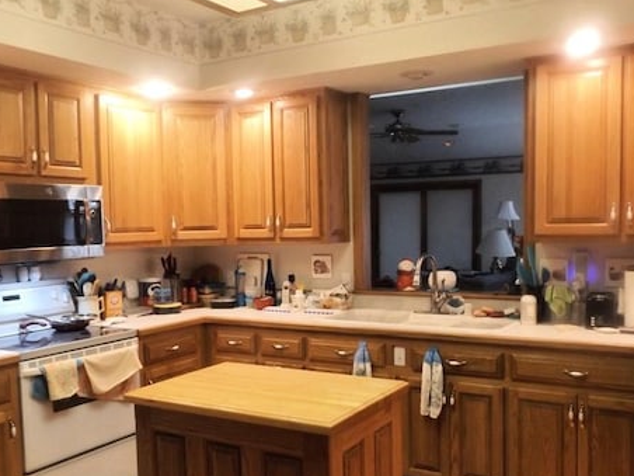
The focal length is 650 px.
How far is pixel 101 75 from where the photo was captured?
11.7 ft

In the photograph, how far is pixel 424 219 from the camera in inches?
362

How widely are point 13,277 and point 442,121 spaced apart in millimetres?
5305

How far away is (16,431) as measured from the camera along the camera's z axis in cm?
287

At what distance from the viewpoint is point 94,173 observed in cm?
370

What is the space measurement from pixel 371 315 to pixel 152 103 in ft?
6.21

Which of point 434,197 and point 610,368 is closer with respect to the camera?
point 610,368

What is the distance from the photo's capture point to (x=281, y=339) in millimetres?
3731

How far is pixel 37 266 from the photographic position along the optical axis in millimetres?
3655

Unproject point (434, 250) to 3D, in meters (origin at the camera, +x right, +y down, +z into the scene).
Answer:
(1.65, 0.18, 9.17)

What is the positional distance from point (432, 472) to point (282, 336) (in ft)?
3.63

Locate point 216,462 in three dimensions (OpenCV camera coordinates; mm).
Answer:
(-329, 736, 2091)

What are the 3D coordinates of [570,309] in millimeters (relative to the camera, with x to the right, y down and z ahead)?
(1330, 378, 3418)

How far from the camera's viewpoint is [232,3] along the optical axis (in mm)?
1997

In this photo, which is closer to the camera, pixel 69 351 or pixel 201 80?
pixel 69 351

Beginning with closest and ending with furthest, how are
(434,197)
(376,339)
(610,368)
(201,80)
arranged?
(610,368) < (376,339) < (201,80) < (434,197)

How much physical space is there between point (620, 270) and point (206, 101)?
8.72 feet

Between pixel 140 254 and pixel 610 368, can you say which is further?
pixel 140 254

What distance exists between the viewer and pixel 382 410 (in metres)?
2.22

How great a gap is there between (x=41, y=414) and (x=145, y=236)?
52.8 inches

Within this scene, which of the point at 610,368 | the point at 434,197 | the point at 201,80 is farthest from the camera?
the point at 434,197

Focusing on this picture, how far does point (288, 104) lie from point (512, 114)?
403 centimetres

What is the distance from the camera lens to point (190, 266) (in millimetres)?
4759
